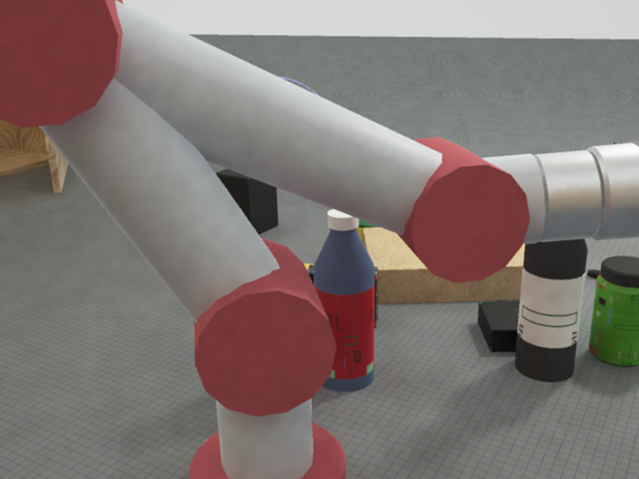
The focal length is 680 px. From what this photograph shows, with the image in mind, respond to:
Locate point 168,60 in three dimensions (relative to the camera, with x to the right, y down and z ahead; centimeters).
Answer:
(-9.2, -10.9, 41.6)

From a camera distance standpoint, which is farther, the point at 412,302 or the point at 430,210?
the point at 412,302

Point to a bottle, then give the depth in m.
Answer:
(550, 309), 0.678 m

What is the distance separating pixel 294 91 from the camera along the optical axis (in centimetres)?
46.9

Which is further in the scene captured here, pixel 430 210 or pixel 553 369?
pixel 553 369

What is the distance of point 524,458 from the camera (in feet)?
1.95

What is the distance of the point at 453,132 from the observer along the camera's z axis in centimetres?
191.1

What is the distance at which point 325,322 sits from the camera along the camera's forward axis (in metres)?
0.46

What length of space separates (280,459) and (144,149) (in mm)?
249

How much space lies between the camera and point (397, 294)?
0.89m

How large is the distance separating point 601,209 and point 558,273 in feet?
0.49

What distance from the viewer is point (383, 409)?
0.67 m

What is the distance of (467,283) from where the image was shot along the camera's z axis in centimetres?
88.1

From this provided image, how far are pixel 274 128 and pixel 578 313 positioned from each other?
404 millimetres

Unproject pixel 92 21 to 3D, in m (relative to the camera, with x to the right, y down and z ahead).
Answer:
(-0.123, -0.118, 0.371)

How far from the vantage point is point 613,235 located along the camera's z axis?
1.784 ft

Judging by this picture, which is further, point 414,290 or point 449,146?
point 414,290

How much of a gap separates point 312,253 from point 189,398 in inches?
16.33
